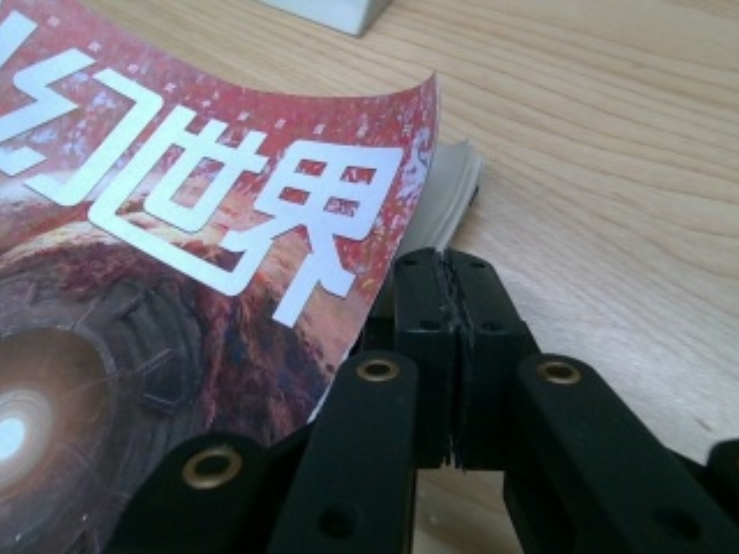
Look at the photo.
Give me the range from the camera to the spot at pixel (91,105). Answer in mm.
The camera is 134 mm from the spot at pixel (91,105).
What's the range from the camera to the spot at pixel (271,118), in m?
It's about 0.126 m away.
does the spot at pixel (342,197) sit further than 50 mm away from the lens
Yes
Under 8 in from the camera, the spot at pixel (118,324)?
Yes
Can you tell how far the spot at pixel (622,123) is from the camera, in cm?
It's about 12.5 cm away.
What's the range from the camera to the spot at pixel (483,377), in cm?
Around 7.2 cm.
